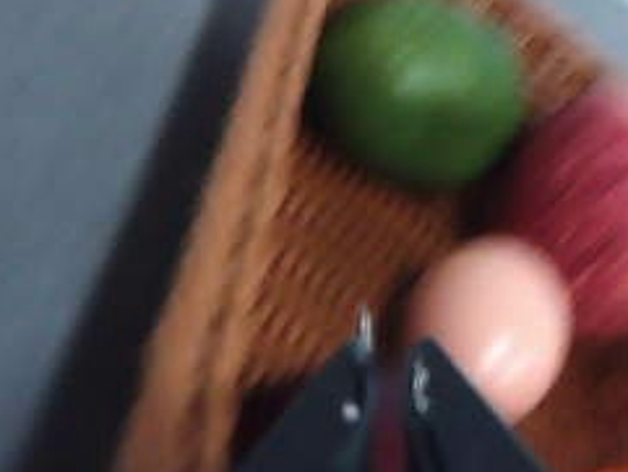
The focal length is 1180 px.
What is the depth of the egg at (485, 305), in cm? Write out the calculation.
Physical size ≈ 4.1 cm
Edge pixels: (437, 264), (560, 369)
Size in the image = sqrt((560 - 437)^2 + (369 - 264)^2) = 162 px
Distance from the camera = focal length * physical size / size in the image = 1180 * 4.1 / 162 = 29.9 cm
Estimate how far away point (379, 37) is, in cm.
34.0
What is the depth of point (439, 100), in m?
0.34
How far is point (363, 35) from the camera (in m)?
0.34
